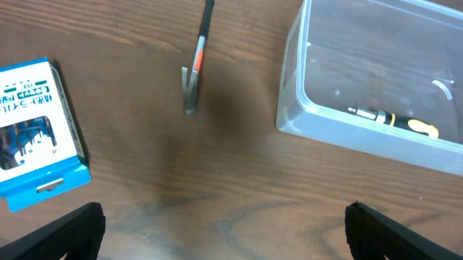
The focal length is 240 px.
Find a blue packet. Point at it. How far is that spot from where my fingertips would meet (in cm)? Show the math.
Where the fingertips would meet: pixel (230, 213), depth ≈ 9.5 cm
Blue packet: pixel (36, 130), depth ≈ 23.9 cm
Forward = object depth − fingertip depth = 23.9 − 9.5 = 14.4 cm
Right of the fingertips ≈ -20.1 cm
Down from the fingertips ≈ -3.4 cm
Straight-line distance = √(forward² + right² + down²) = √(14.4² + (-20.1)² + (-3.4)²) = 25.0 cm
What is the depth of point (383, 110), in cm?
33.8
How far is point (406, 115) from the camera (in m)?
0.344
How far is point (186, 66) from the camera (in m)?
0.310
